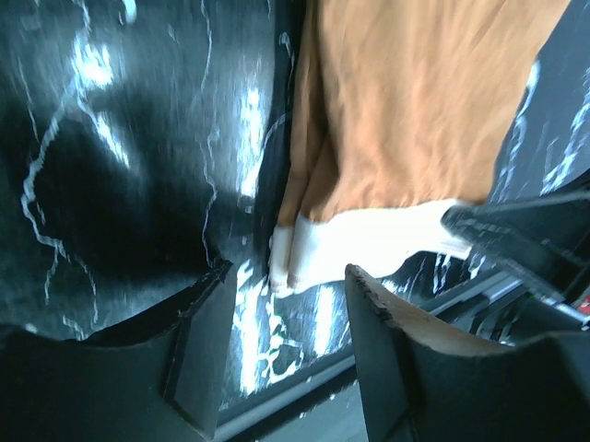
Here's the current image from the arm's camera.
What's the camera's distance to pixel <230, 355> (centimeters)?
17.4 cm.

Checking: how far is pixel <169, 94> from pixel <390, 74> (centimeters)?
8.5 cm.

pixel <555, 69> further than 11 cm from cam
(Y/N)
Y.

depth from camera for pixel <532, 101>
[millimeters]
264 mm.

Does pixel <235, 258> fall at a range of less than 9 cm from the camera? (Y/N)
N.

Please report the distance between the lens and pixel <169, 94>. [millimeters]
112 mm.

